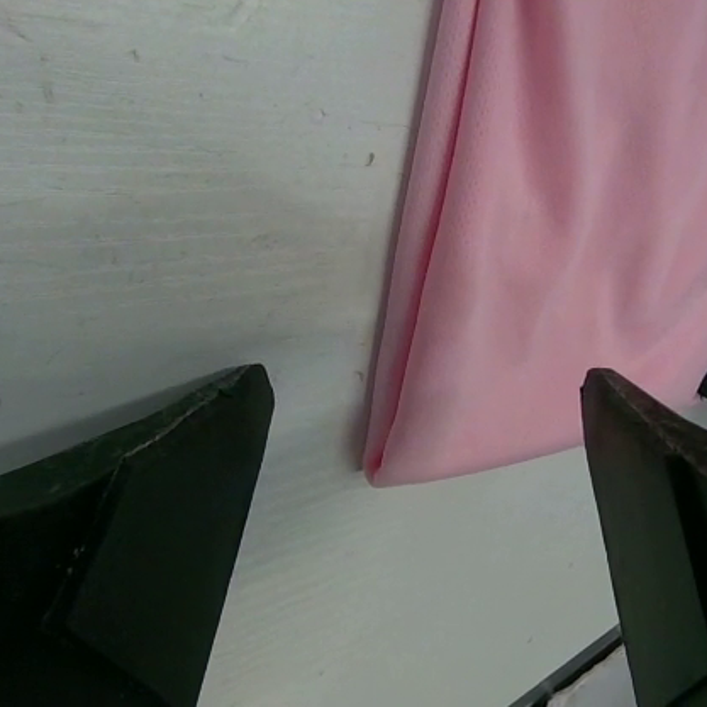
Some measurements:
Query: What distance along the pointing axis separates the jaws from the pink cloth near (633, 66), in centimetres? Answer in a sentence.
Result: The forward offset of the pink cloth near (633, 66) from the gripper's fingertips along the gripper's pointing direction is 9.2 cm.
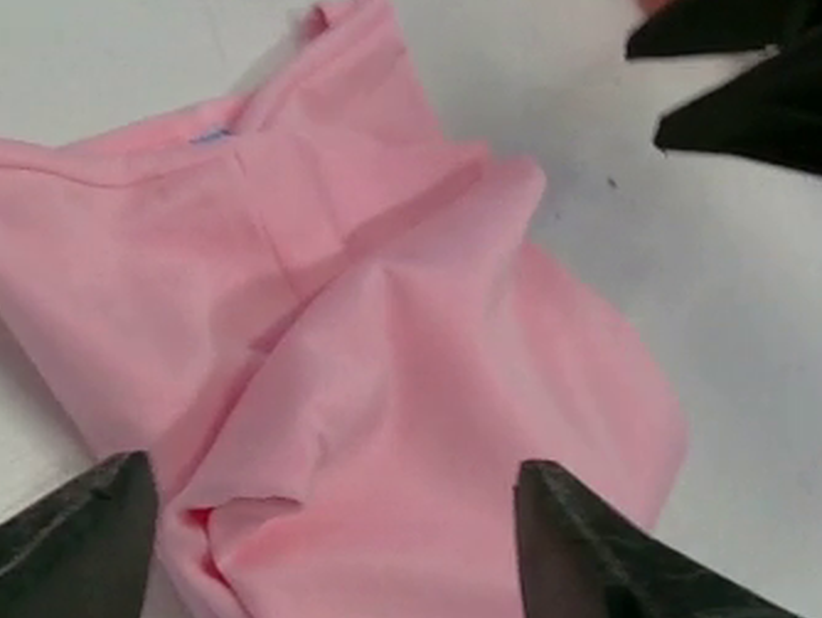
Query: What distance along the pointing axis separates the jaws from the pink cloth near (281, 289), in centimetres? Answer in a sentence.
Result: The forward offset of the pink cloth near (281, 289) from the gripper's fingertips along the gripper's pointing direction is 13.1 cm.
